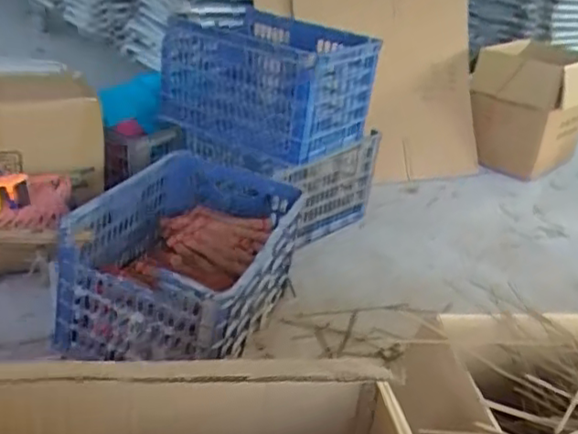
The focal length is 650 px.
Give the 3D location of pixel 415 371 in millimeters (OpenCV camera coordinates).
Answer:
(147, 179, 751)

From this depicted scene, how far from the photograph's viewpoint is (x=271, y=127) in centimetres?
139.4

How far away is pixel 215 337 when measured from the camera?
108.8 centimetres

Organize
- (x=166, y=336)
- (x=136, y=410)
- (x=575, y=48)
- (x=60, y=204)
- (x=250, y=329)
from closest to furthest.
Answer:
(x=136, y=410), (x=166, y=336), (x=250, y=329), (x=60, y=204), (x=575, y=48)

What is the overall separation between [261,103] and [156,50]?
79.1 centimetres

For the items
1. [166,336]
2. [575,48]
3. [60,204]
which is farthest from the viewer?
[575,48]

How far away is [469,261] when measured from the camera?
70.87 inches

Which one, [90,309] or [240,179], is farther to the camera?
[240,179]

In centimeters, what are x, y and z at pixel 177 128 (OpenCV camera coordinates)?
(-28.6, -22.7, 166.4)

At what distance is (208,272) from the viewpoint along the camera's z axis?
132.7 centimetres

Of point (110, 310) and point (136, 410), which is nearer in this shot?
point (136, 410)

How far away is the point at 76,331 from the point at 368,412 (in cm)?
67.6

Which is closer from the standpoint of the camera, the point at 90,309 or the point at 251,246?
the point at 90,309

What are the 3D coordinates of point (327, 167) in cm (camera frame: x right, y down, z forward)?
(9.5, -12.2, 158.3)

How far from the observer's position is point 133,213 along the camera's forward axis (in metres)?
1.344

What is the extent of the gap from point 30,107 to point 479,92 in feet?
4.660

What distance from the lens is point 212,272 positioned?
132.5 cm

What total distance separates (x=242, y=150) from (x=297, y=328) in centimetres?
43.9

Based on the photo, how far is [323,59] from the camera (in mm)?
1367

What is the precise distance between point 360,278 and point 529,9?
1528 millimetres

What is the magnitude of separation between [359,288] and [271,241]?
449 millimetres

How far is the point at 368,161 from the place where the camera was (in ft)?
5.580

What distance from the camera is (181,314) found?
107.4 cm
